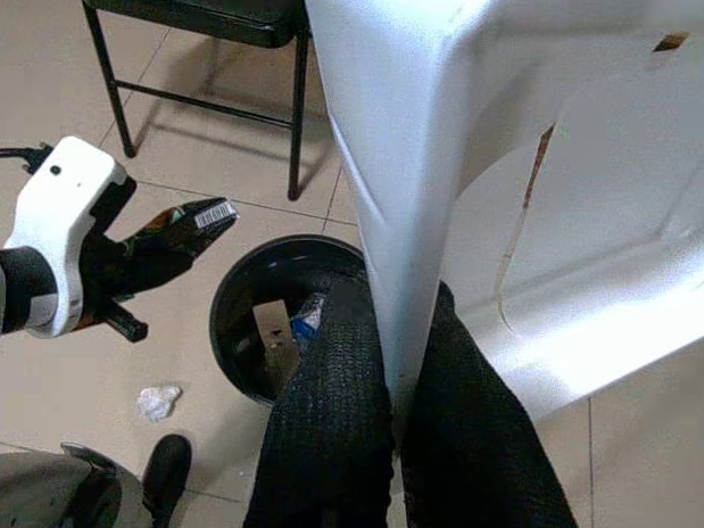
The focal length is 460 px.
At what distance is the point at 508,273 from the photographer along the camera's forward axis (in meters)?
0.234

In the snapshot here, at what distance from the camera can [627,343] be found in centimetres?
26.5

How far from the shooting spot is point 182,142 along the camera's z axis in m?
1.043

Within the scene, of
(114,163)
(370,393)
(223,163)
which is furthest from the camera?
(223,163)

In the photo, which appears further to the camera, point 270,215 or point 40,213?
point 270,215

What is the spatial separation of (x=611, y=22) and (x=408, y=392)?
0.063 metres

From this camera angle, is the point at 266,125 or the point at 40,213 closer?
the point at 40,213

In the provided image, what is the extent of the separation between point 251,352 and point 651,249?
612 millimetres

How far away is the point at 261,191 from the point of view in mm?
995

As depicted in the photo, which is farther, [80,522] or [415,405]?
[80,522]

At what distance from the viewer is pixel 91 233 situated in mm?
253

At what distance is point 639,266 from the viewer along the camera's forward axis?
0.891 ft

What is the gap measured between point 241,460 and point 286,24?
0.719 m

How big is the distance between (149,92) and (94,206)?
2.510 ft

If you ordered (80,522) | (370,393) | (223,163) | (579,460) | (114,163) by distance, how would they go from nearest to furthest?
(370,393) < (114,163) < (80,522) < (579,460) < (223,163)

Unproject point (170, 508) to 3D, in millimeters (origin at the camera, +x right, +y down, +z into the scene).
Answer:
(-286, 384, 724)

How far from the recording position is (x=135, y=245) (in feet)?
0.975

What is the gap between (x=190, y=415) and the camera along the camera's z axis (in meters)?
0.805

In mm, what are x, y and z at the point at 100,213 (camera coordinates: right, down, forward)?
(-136, -27, 249)

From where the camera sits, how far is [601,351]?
259 millimetres

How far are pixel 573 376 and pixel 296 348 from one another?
56.0cm

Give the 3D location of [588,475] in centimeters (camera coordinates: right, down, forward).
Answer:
(41.3, 36.8, 80.4)

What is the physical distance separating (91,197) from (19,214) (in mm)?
43
